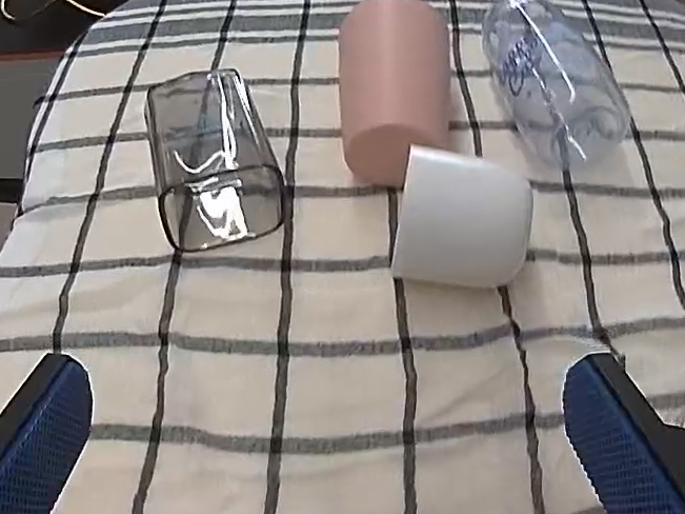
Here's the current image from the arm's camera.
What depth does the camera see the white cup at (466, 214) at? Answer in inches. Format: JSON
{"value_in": 12}
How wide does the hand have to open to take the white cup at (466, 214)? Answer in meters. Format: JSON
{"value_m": 0.07}
